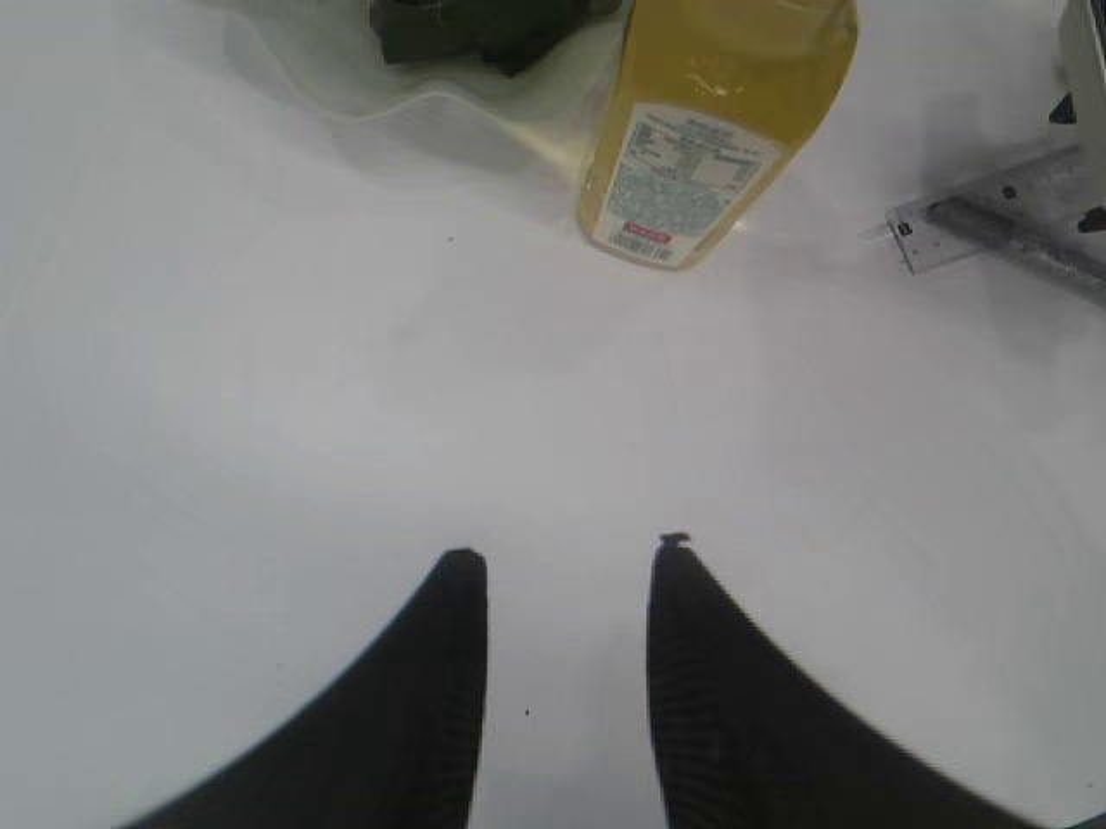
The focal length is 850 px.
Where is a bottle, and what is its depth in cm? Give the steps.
Position in the image: (728, 85)
Opposite edges: (615, 92), (800, 147)
Size in the image = sqrt((800 - 615)**2 + (147 - 92)**2) = 193 px
Physical size ~ 5.3 cm
Distance from the camera = focal length * physical size / size in the image = 850 * 5.3 / 193 = 23.3 cm
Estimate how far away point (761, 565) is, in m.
0.34
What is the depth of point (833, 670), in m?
0.33
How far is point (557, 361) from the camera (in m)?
0.34
